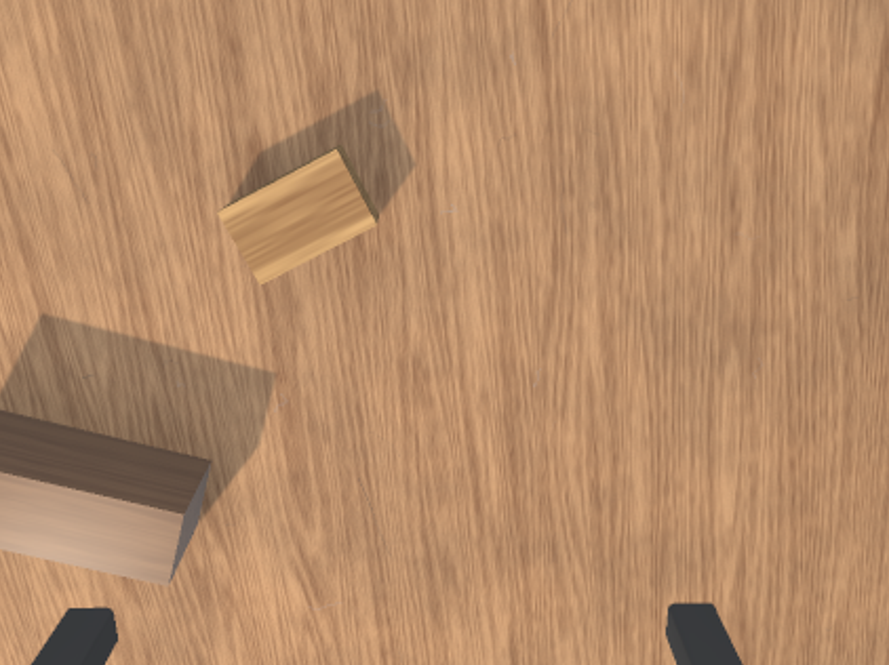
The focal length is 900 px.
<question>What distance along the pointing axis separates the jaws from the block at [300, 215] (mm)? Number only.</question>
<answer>274</answer>
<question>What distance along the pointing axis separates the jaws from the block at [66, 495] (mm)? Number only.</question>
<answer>236</answer>
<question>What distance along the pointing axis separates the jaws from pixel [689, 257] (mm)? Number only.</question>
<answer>307</answer>
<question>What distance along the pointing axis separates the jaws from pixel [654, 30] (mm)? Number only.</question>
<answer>307</answer>
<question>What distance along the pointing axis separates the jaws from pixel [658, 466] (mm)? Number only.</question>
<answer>305</answer>
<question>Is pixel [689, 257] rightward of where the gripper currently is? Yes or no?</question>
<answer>yes</answer>
